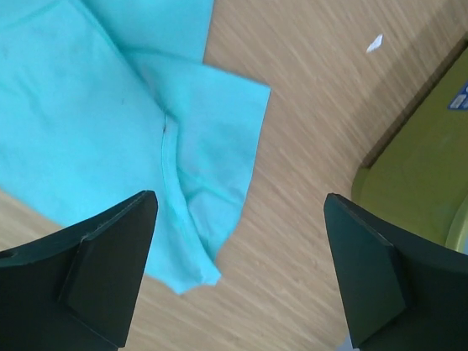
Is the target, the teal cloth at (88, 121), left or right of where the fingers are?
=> I'm going with left.
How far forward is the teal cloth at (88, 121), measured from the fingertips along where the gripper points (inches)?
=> Looks like 5.2 in.
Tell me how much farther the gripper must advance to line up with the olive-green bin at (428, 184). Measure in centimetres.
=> 11.0 cm along the approach axis.
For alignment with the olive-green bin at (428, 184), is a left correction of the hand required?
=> No.
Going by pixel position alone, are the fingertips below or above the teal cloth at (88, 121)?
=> In the image, the fingertips are below the teal cloth at (88, 121).
